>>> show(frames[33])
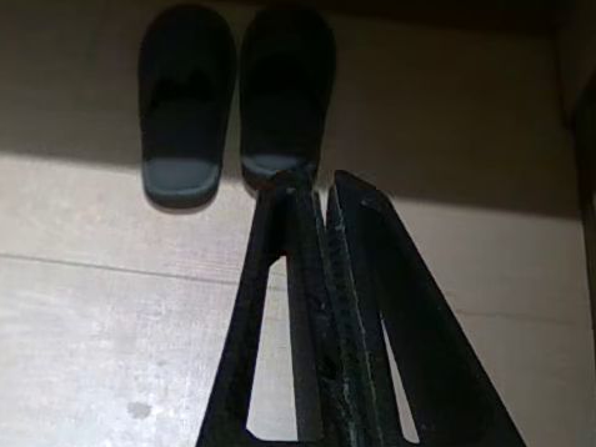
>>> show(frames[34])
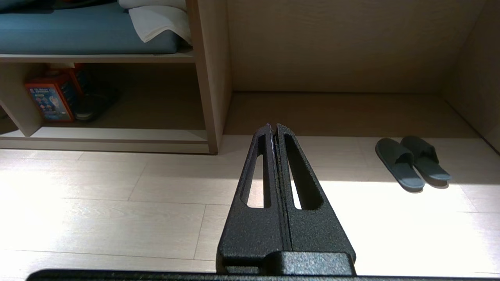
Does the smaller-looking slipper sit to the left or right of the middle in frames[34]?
right
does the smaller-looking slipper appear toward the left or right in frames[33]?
left
